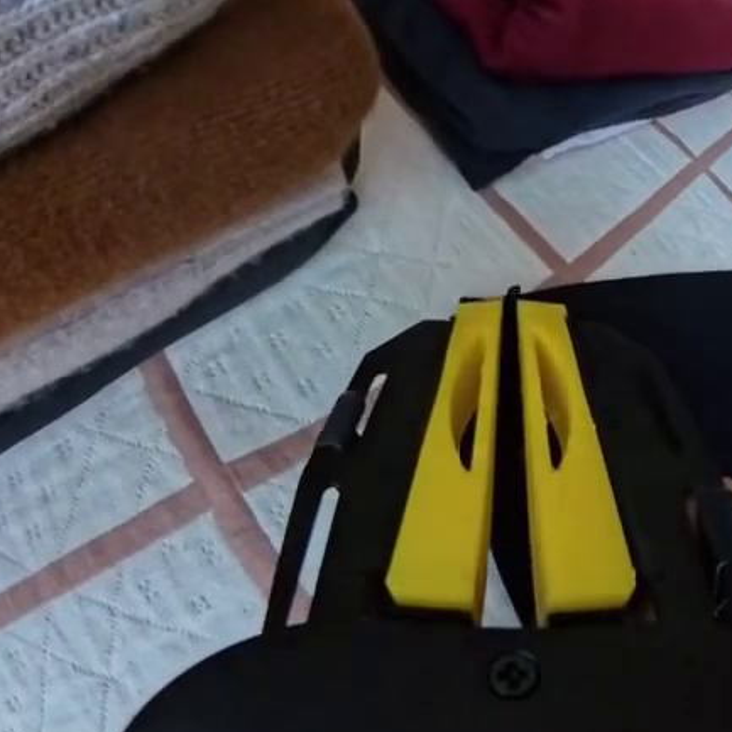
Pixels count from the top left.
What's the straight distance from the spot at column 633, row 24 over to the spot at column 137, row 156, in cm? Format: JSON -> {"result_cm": 28.2}
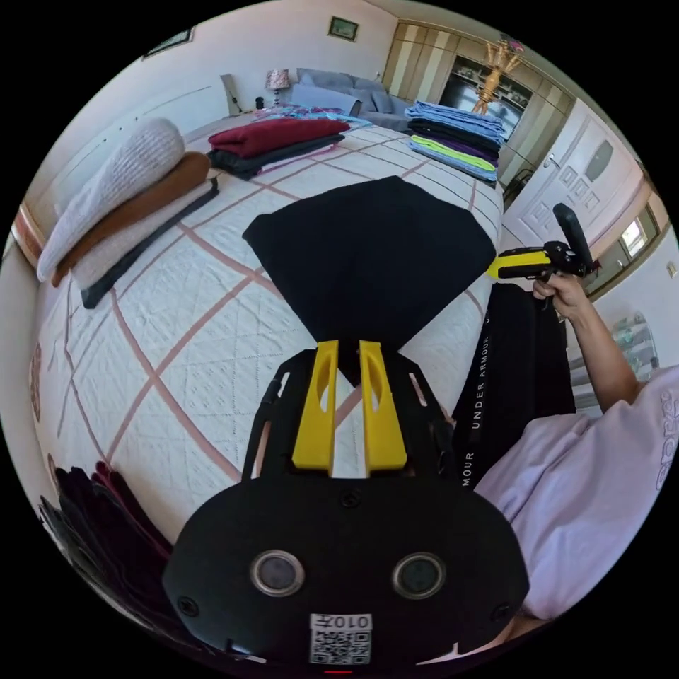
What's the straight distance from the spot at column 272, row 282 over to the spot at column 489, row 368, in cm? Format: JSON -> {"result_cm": 45.3}
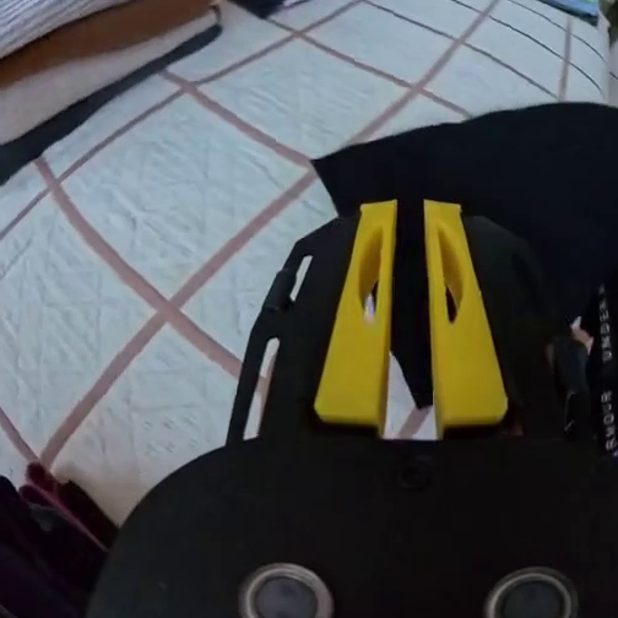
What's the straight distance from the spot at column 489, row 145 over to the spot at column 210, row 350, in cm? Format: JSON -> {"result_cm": 39.5}
